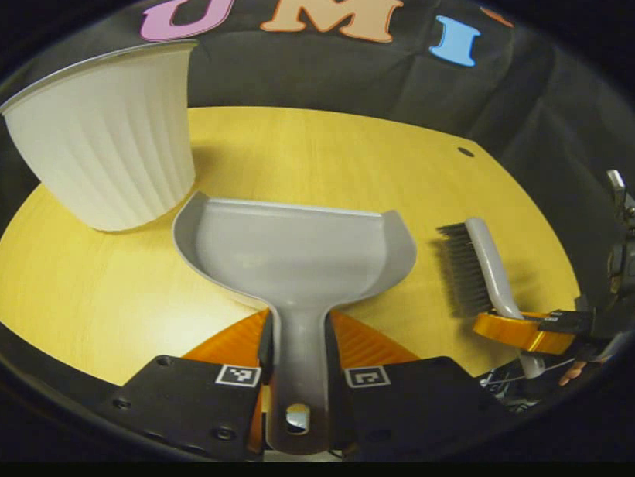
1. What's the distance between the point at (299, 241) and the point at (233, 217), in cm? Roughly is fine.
roughly 6cm
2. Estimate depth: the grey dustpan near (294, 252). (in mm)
roughly 184mm
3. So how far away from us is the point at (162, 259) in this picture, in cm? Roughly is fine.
roughly 17cm
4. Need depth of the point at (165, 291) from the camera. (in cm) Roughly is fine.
roughly 16cm
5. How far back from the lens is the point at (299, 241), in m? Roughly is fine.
roughly 0.19m
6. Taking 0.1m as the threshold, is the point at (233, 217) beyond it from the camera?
yes
